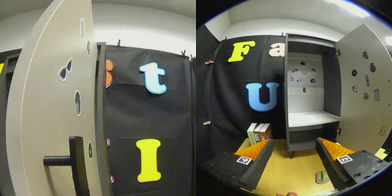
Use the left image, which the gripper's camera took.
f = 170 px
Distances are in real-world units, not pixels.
* **the spot at pixel (75, 162)–the spot at pixel (186, 59) distance:** 149cm
* **range offset the spot at pixel (168, 174) behind the spot at pixel (75, 162):** 79cm
* **which farther the spot at pixel (186, 59) vs the spot at pixel (159, 125):** the spot at pixel (186, 59)
* **estimated depth of the spot at pixel (131, 144):** 102cm
